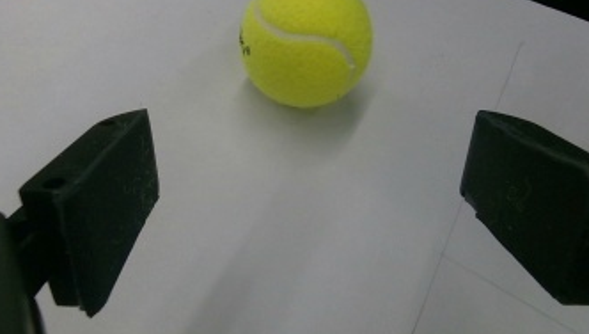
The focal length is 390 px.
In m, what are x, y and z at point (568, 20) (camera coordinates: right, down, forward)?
(0.213, -0.114, 0.301)

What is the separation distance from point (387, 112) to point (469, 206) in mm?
67

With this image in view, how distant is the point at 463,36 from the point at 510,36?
0.123 ft

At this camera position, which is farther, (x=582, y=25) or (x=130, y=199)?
(x=582, y=25)

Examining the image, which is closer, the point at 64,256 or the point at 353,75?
the point at 64,256

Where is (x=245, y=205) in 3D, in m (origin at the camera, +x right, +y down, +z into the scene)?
(-0.023, 0.018, 0.177)

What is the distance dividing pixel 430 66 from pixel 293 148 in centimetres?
11.6

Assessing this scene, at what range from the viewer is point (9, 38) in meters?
0.213

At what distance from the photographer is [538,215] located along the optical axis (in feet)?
0.257

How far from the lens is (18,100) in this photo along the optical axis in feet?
0.626

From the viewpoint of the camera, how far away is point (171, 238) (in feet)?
0.534

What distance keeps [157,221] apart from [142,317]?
40 mm

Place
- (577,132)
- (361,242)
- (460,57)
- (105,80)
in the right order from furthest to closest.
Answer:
(460,57) → (577,132) → (105,80) → (361,242)

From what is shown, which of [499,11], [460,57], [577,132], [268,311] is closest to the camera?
[268,311]

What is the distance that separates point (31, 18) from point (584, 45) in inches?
14.78

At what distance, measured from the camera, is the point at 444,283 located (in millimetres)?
170

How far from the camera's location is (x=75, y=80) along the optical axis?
7.98 inches

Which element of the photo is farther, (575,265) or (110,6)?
(110,6)

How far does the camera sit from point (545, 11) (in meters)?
0.304

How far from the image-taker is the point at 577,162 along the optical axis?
0.070m

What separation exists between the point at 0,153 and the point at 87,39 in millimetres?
85

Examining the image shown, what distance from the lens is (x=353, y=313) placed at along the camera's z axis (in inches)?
6.17

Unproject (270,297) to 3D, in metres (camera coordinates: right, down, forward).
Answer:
(-0.010, 0.053, 0.155)
